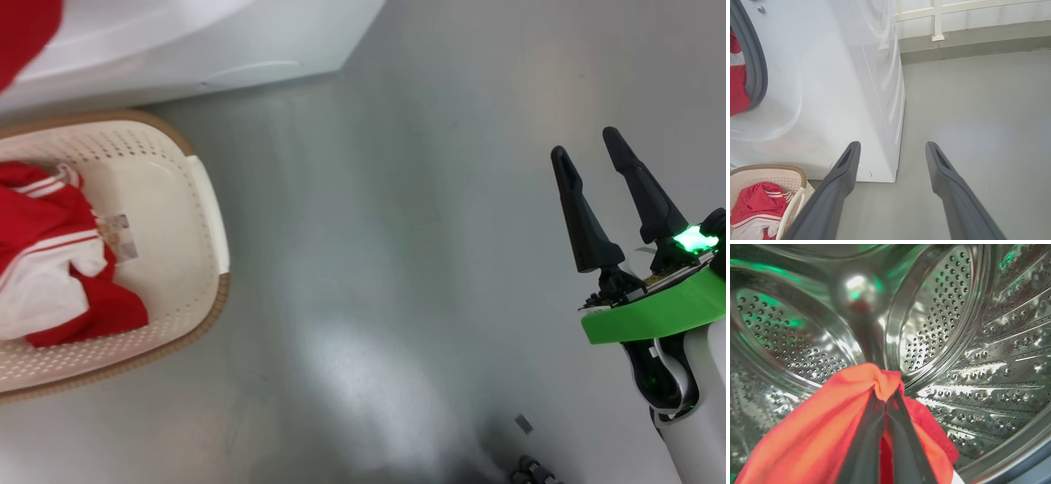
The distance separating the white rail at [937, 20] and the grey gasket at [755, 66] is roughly 880 mm.
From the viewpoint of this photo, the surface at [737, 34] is 208 mm away.
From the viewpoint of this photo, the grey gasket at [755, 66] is 243 mm away.
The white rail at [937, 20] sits 850 mm from the camera.
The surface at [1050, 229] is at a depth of 306 mm.
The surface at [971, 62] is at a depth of 820 mm.
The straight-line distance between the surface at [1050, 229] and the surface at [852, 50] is 485 mm.
